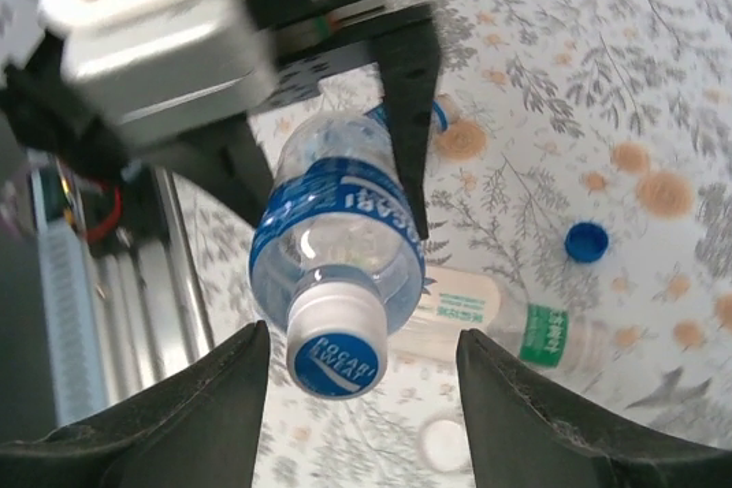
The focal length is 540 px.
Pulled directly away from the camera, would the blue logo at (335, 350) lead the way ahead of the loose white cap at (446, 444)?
no
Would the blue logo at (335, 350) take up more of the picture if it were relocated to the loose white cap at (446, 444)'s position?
no
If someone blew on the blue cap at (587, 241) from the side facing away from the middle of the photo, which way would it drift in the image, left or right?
left
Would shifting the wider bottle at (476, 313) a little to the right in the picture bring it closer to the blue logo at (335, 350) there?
no
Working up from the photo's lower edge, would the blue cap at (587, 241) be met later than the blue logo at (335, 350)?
yes
